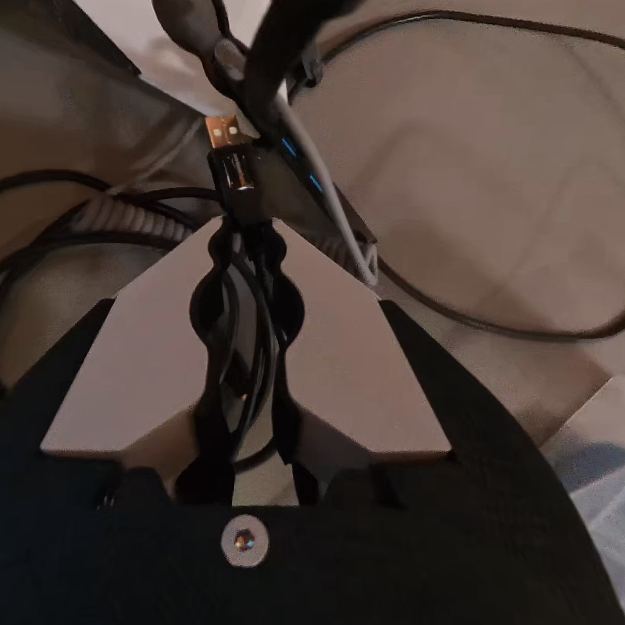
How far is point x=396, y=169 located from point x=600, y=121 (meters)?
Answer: 0.131m
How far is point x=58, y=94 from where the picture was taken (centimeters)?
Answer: 17.5cm
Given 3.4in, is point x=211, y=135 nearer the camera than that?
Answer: no
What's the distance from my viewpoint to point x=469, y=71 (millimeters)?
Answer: 234mm
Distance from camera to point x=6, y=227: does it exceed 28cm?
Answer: no
